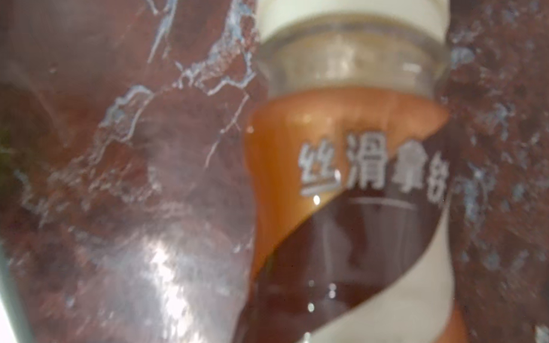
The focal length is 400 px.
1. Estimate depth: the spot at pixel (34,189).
~12.8 centimeters.
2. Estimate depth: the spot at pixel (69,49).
~13.1 centimeters.
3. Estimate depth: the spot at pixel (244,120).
~12.5 centimeters.
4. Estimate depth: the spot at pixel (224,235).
~12.3 centimeters.
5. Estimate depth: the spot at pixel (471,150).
~11.9 centimeters.
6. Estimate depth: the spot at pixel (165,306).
~12.2 centimeters.
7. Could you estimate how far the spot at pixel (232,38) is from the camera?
~12.8 centimeters.
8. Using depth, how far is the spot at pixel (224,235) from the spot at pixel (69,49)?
~6.4 centimeters.
